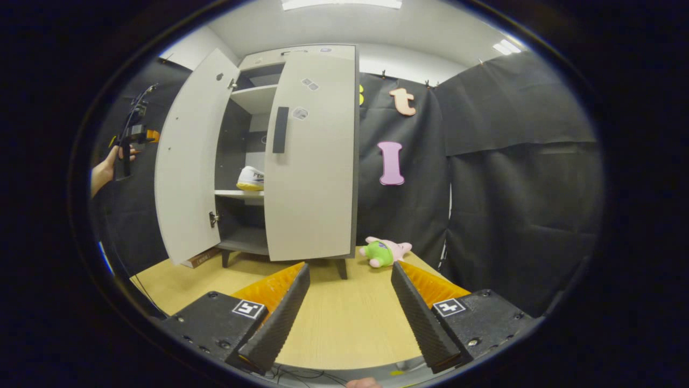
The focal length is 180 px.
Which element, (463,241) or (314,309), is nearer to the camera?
(314,309)

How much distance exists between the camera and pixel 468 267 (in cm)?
84.9

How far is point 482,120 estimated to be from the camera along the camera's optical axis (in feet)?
2.181

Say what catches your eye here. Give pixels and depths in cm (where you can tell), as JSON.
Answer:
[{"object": "table", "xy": [345, 328], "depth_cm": 30.2}, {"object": "cabinet", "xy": [301, 54]}]

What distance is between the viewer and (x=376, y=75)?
3.274 ft

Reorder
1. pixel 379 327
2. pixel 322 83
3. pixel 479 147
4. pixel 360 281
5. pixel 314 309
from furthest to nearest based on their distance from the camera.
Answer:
pixel 479 147
pixel 360 281
pixel 322 83
pixel 314 309
pixel 379 327

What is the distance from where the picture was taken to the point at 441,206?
1.069m

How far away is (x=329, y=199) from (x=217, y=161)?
44.9 cm

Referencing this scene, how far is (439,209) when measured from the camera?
1072 mm

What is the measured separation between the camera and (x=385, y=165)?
3.283 feet

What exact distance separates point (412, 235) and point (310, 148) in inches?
37.24

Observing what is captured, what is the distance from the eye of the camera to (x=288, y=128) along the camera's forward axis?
1.367 ft

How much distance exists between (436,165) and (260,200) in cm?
108.7

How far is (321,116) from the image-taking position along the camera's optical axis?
0.449 metres

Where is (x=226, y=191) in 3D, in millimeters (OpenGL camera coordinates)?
(-409, 27, -487)

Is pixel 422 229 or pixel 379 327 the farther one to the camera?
pixel 422 229

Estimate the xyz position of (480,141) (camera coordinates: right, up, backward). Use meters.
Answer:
(0.777, 0.369, -0.717)

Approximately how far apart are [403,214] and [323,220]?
2.331 ft
